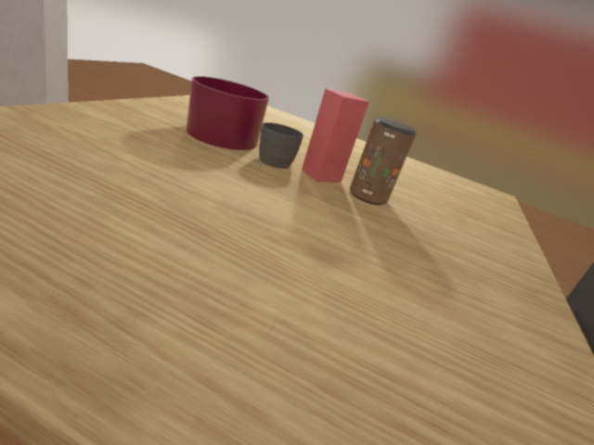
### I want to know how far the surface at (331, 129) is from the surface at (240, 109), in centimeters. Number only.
15.2

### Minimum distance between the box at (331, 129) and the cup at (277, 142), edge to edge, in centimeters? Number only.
1.2

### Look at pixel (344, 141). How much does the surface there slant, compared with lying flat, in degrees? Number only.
90

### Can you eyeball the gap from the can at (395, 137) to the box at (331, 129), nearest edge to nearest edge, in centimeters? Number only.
2.2

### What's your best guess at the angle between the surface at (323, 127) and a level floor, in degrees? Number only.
90

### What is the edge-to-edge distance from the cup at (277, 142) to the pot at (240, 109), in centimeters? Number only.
2.0

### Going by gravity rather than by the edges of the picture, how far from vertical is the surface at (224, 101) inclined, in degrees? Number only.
1

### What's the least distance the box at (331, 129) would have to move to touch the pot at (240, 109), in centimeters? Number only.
9.7

